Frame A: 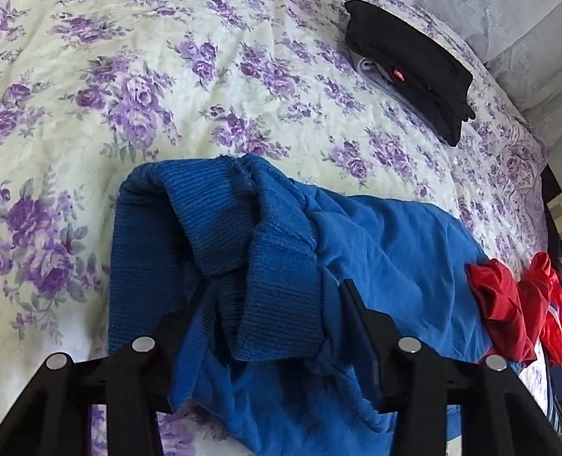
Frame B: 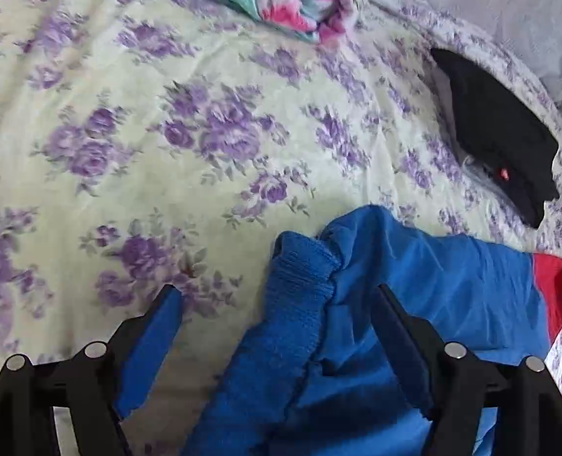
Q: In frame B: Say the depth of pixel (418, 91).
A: Its depth is about 14.2 inches.
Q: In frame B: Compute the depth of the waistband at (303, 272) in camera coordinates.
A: It's 5.4 inches away.
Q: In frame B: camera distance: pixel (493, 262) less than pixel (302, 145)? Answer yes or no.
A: no
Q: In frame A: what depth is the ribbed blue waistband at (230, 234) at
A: Looks like 4.4 inches.
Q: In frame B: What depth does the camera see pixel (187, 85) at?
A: Depth: 6.7 inches.
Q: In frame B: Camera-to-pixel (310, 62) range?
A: About 9.3 inches.
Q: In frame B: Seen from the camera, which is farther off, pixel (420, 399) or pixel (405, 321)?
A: Pixel (405, 321) lies farther out.
